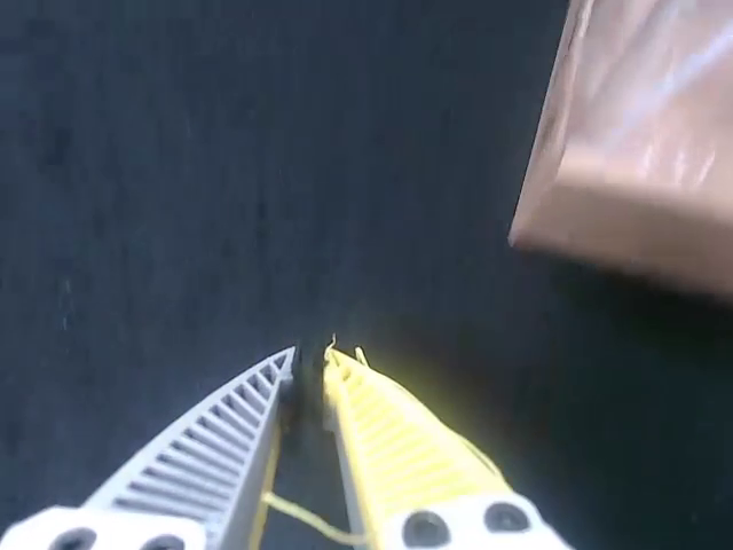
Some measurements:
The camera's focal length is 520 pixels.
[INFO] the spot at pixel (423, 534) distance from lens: 2.9 in
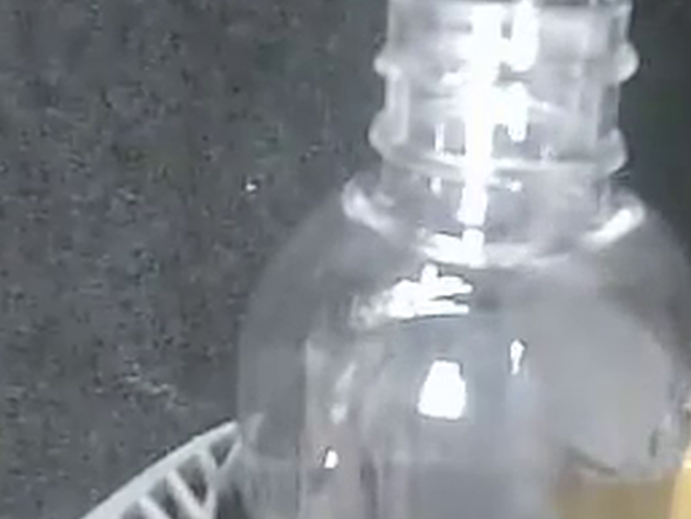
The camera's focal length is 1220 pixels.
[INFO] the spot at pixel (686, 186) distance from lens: 5.9 in
